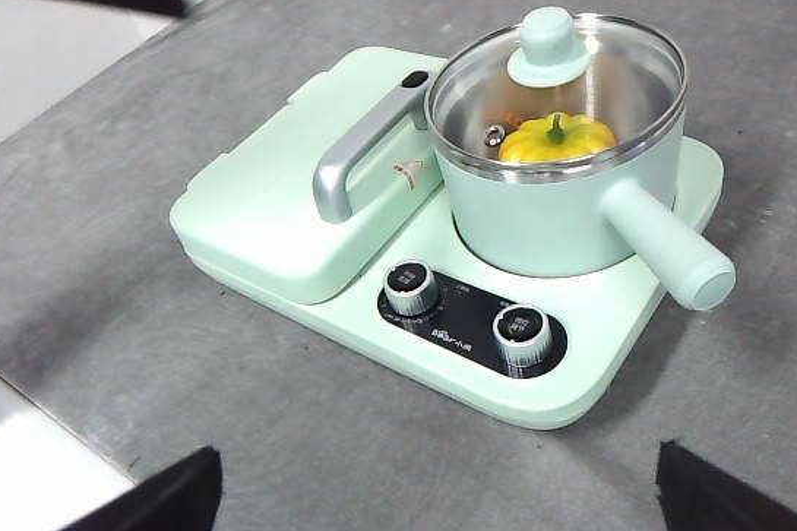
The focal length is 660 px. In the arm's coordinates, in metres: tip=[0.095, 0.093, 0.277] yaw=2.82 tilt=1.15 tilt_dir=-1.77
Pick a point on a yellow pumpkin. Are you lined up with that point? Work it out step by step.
Yellow pumpkin: at (556, 138)
Spot straight below the gripper: below the picture
Gap right in the picture: about 0.041 m
Gap up in the picture: about 0.309 m
Picture right, in the arm's axes = (cos(yaw), sin(yaw)) = (cos(2.82), sin(2.82)) = (-0.949, 0.316)
Picture up, in the arm's axes = (-sin(yaw), cos(yaw)) = (-0.316, -0.949)
Move = gap right * picture right + gap up * picture up = 0.041 * (-0.949, 0.316) + 0.309 * (-0.316, -0.949) = (-0.137, -0.280) m
Target = tip + move = (0.095, 0.093) + (-0.137, -0.280) = (-0.042, -0.187) m
Distance to move = sqrt((-0.137)^2 + (-0.280)^2) = 0.312 m
Lined up (within 0.02 m)? 0.312 >= 0.02, so no
